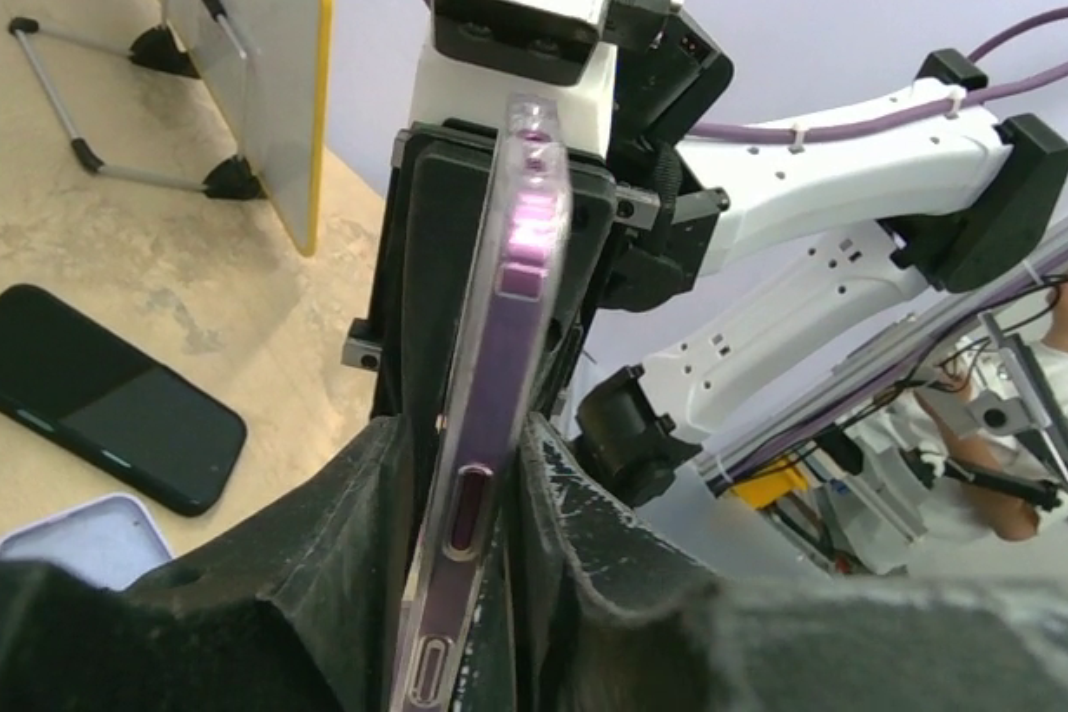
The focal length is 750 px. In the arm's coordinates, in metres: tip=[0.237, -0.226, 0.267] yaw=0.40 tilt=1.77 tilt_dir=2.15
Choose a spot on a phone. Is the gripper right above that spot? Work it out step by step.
Phone: at (30, 356)
Where the gripper would land: below the picture
Offset right in the picture: about -0.089 m
Offset up in the picture: about 0.192 m
Picture right, in the arm's axes = (cos(yaw), sin(yaw)) = (cos(0.40), sin(0.40)) = (0.921, 0.389)
Picture up, in the arm's axes = (-sin(yaw), cos(yaw)) = (-0.389, 0.921)
Move = offset right * picture right + offset up * picture up = -0.089 * (0.921, 0.389) + 0.192 * (-0.389, 0.921) = (-0.157, 0.142) m
Goal = tip + move = (0.237, -0.226) + (-0.157, 0.142) = (0.080, -0.084) m
Distance to move = sqrt((-0.157)^2 + 0.142^2) = 0.212 m
Lined up (within 0.02 m)? 0.212 >= 0.02, so no
